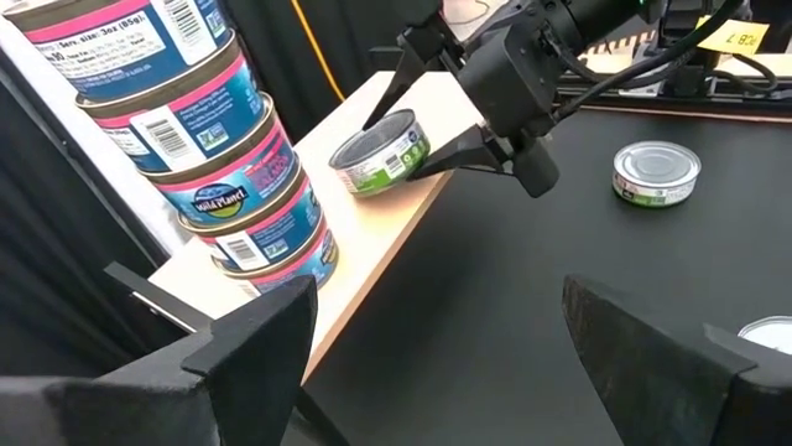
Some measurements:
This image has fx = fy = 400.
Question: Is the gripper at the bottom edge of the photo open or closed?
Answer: Open

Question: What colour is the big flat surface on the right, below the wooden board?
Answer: Dark grey or black

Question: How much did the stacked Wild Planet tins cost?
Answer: The photo doesn't show what they cost, so I can't tell.

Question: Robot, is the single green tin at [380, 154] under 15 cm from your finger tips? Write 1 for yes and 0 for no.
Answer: 0

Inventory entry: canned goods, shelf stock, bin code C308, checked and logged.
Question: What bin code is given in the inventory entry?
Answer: C308

